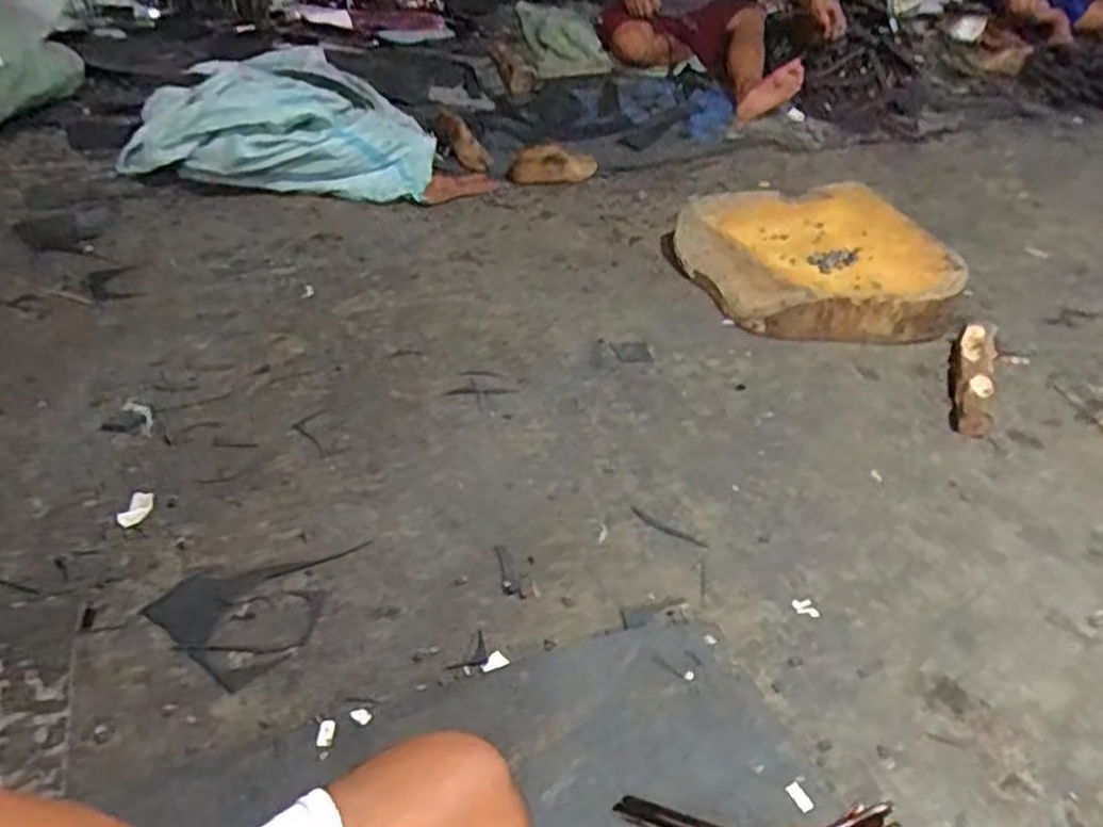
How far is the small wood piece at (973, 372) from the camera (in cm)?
122.3
